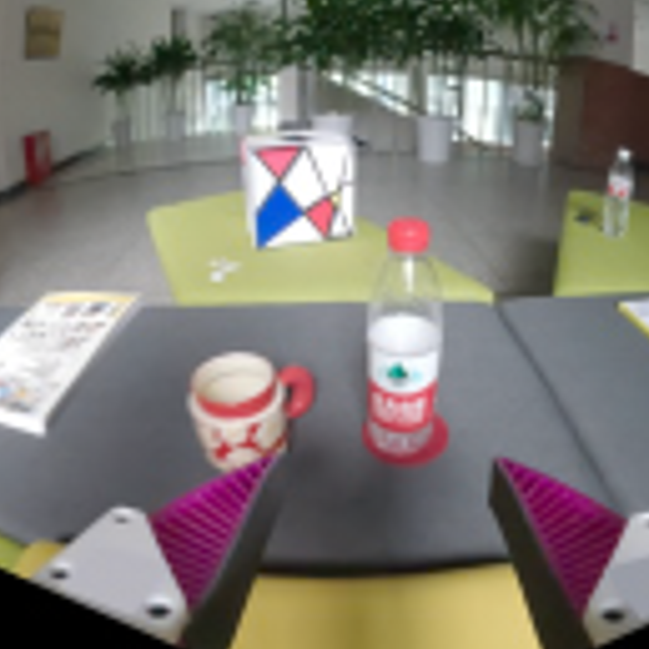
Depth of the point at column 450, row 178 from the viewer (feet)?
approx. 10.5ft

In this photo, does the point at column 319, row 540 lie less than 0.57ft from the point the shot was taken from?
no

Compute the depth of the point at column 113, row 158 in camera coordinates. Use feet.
approx. 15.9ft

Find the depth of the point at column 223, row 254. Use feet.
approx. 2.9ft

